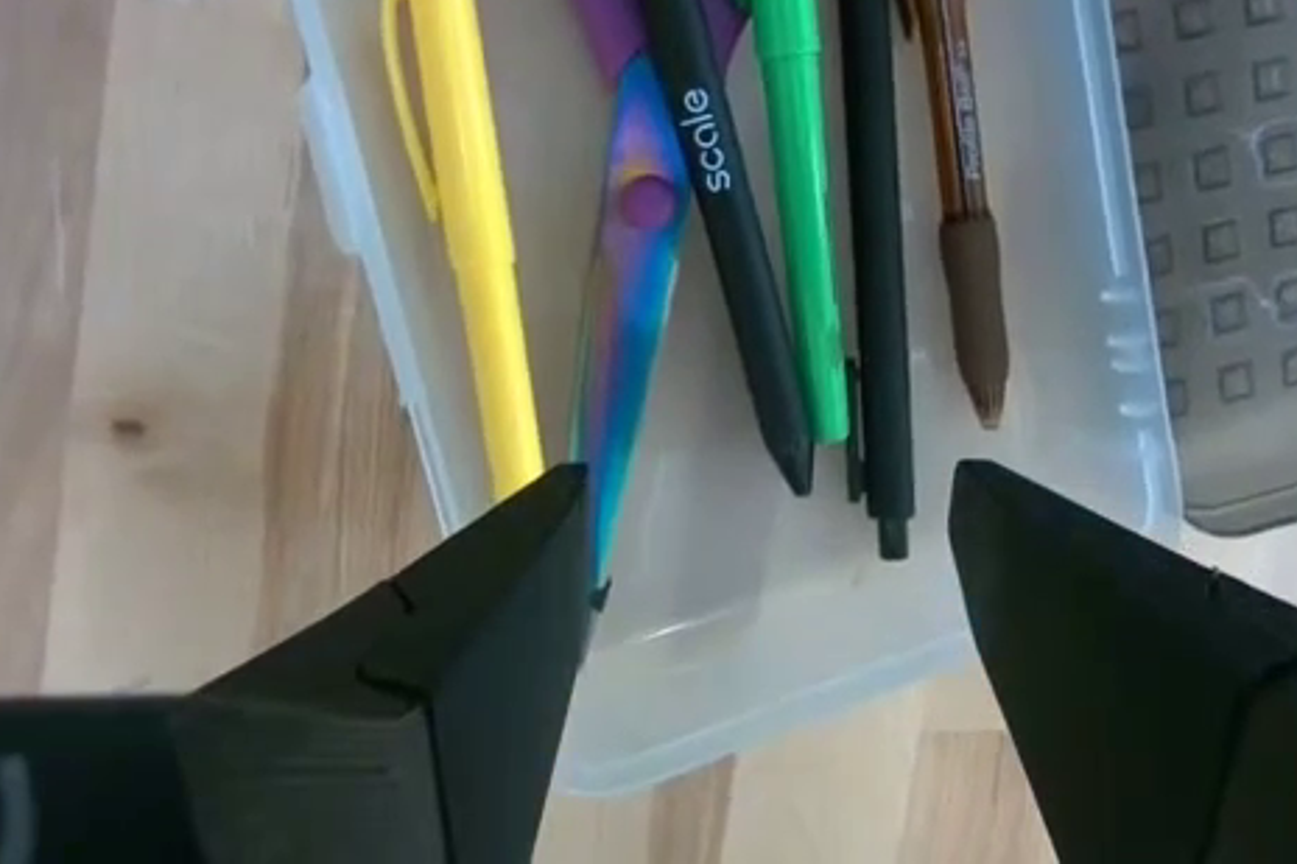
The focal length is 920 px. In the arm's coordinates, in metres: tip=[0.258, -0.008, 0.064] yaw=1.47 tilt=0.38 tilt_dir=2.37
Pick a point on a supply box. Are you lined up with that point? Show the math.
Supply box: at (1066, 418)
Where the gripper would land: (671, 427)
Gap right in the picture ≈ 0.093 m
Gap up in the picture ≈ -0.002 m
Picture right, in the arm's axes = (cos(yaw), sin(yaw)) = (cos(1.47), sin(1.47)) = (0.101, 0.995)
Picture up, in the arm's axes = (-sin(yaw), cos(yaw)) = (-0.995, 0.101)
Move = gap right · picture right + gap up · picture up = 0.093 · (0.101, 0.995) + (-0.002) · (-0.995, 0.101) = (0.011, 0.092) m
Goal = tip + move = (0.258, -0.008) + (0.011, 0.092) = (0.269, 0.084) m
Distance to move = √(0.011² + 0.092²) = 0.093 m
Lined up (within 0.02 m)? 0.093 ≥ 0.02, so no
